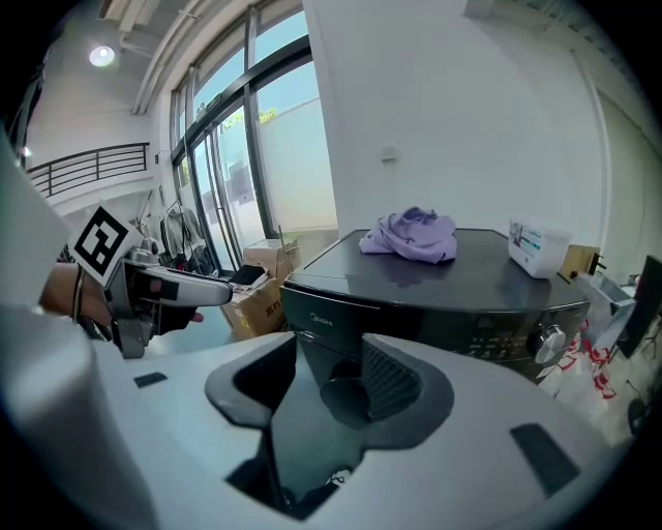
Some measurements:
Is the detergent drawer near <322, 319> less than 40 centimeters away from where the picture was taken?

yep

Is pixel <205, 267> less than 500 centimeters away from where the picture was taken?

yep

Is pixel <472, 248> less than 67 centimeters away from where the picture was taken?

yep

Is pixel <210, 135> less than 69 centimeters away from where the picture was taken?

nope

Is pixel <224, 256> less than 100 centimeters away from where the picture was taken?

nope

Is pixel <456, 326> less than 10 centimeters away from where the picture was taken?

nope

